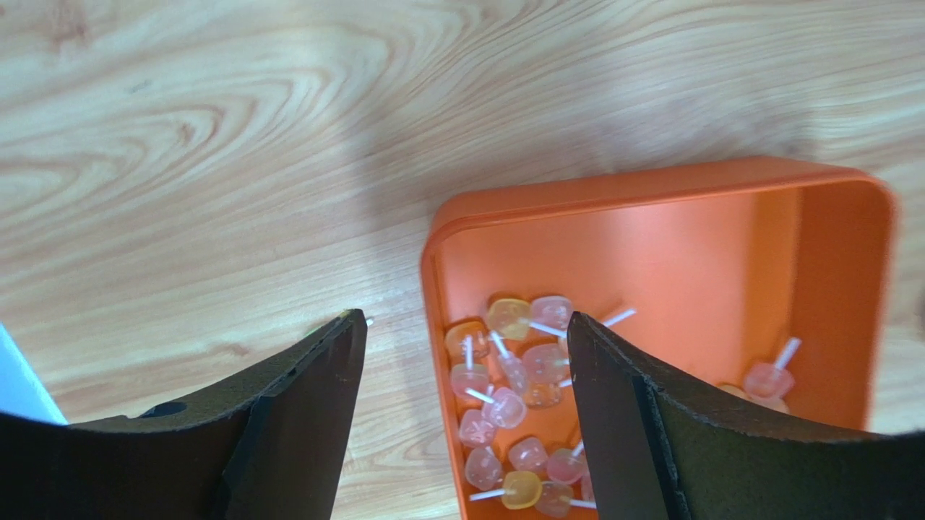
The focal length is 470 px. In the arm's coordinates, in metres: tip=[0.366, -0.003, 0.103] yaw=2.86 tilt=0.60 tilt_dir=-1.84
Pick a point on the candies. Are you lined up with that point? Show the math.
Candies: at (505, 406)
Spot straight below the gripper: (470, 252)
Offset right in the picture ~ 0.021 m
Offset up in the picture ~ -0.090 m
Picture right, in the arm's axes = (cos(yaw), sin(yaw)) = (cos(2.86), sin(2.86)) = (-0.961, 0.278)
Picture up, in the arm's axes = (-sin(yaw), cos(yaw)) = (-0.278, -0.961)
Move = offset right * picture right + offset up * picture up = 0.021 * (-0.961, 0.278) + (-0.090) * (-0.278, -0.961) = (0.005, 0.092) m
Target = tip + move = (0.366, -0.003) + (0.005, 0.092) = (0.371, 0.089) m
Length of the move = sqrt(0.005**2 + 0.092**2) = 0.092 m
Lined up (within 0.02 m)? 0.092 >= 0.02, so no
